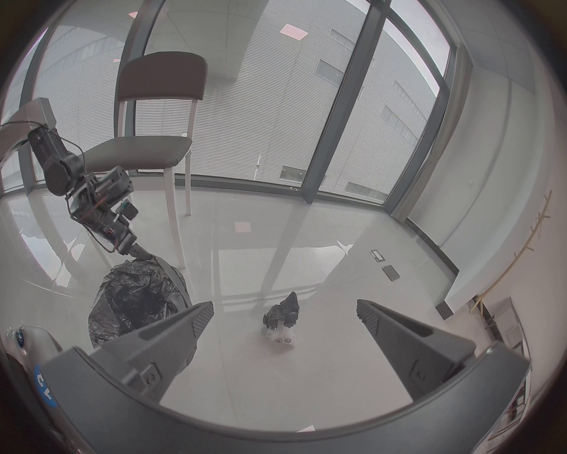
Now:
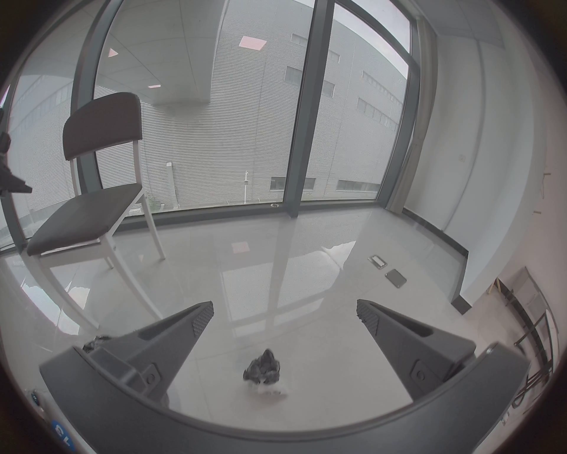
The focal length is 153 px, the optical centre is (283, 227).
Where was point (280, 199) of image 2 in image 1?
[298, 185]
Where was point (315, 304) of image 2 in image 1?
[322, 276]
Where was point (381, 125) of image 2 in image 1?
[402, 137]
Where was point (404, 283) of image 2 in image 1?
[398, 278]
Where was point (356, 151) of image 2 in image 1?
[375, 156]
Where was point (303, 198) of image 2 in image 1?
[320, 188]
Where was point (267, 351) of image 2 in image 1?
[293, 293]
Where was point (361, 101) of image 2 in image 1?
[389, 112]
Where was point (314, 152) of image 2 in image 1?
[338, 148]
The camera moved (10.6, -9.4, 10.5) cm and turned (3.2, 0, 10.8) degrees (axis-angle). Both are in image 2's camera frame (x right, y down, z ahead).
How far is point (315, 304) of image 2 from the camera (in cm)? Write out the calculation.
In image 1: (322, 276)
Lens distortion: too large to triangulate
Depth by eye ≈ 63.6 cm
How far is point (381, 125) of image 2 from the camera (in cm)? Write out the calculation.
In image 1: (402, 137)
Lens distortion: too large to triangulate
Depth by eye ≈ 132.5 cm
